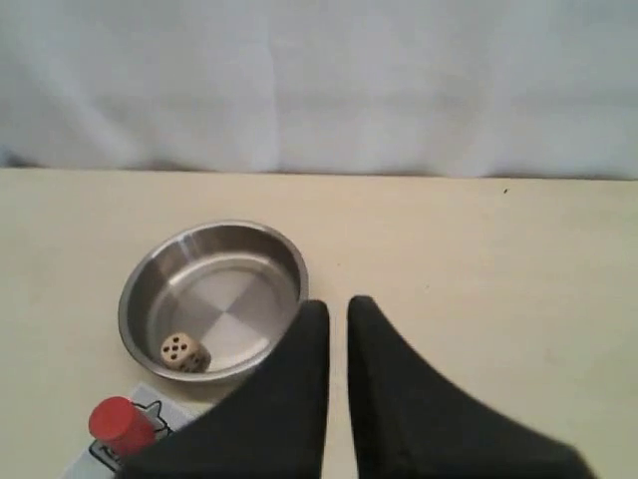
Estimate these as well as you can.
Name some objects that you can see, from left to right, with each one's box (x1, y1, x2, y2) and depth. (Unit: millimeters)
1. white curtain: [0, 0, 638, 178], 517 mm
2. white card: [61, 383, 193, 479], 415 mm
3. red cylinder: [89, 396, 155, 456], 379 mm
4. metal bowl: [119, 221, 308, 382], 517 mm
5. wooden dice: [160, 332, 210, 372], 440 mm

